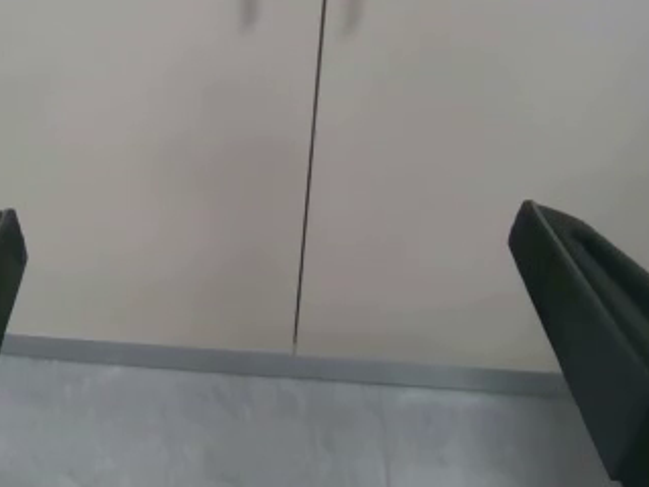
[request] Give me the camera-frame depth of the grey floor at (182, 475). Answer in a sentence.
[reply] Measured from the camera, the grey floor at (182, 475) is 81.1 cm away.
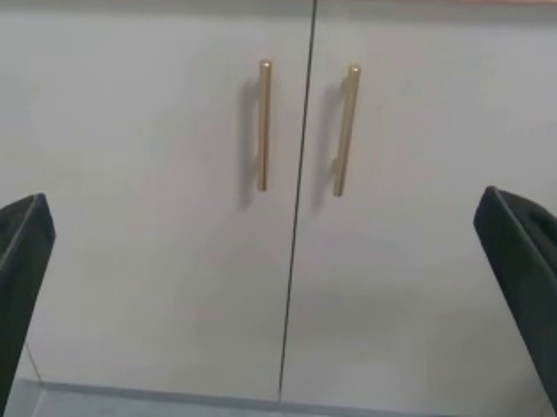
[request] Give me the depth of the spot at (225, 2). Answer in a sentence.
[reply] Measured from the camera, the spot at (225, 2) is 51.8 cm away.
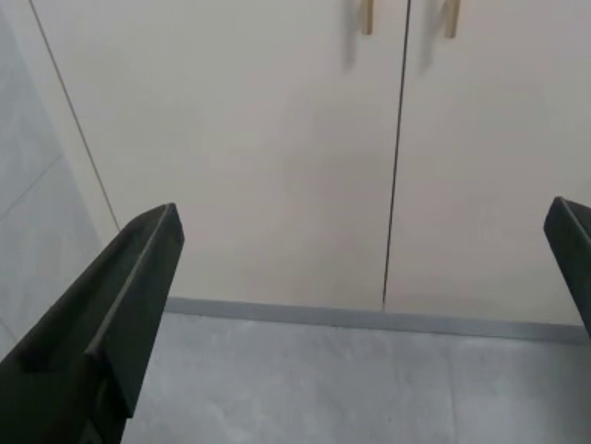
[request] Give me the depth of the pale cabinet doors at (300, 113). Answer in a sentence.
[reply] Measured from the camera, the pale cabinet doors at (300, 113) is 59.4 cm away.
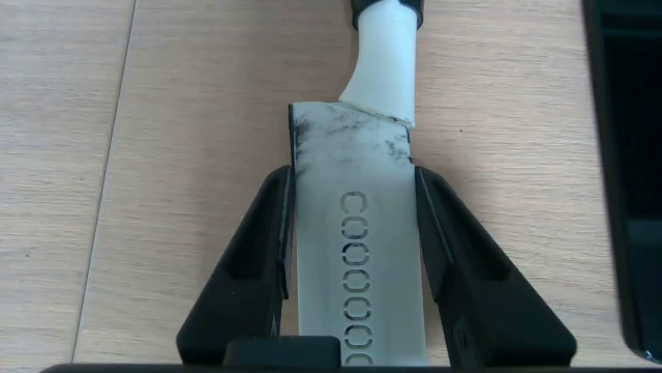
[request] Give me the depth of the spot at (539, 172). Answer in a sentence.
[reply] Measured from the camera, the spot at (539, 172) is 14.4 cm away.
